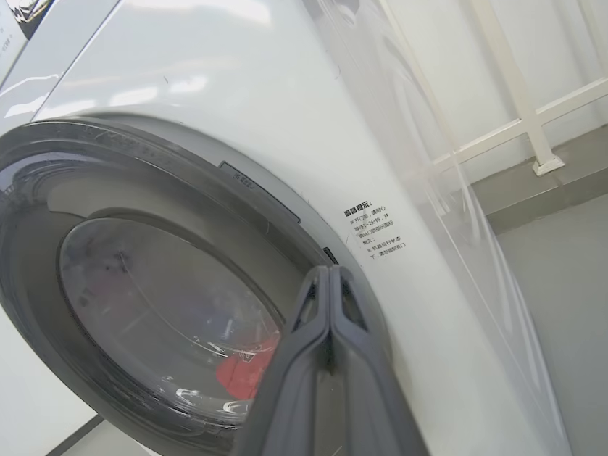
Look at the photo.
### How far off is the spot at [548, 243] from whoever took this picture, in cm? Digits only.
88.2

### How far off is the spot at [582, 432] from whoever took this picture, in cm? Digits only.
47.8

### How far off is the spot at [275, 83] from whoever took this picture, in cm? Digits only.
24.8

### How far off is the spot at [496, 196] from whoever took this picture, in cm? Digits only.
111.2

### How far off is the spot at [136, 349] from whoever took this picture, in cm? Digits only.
49.9

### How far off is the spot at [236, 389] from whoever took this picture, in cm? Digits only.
48.5

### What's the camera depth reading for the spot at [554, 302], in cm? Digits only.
71.5

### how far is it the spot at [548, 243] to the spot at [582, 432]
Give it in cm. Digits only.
52.9

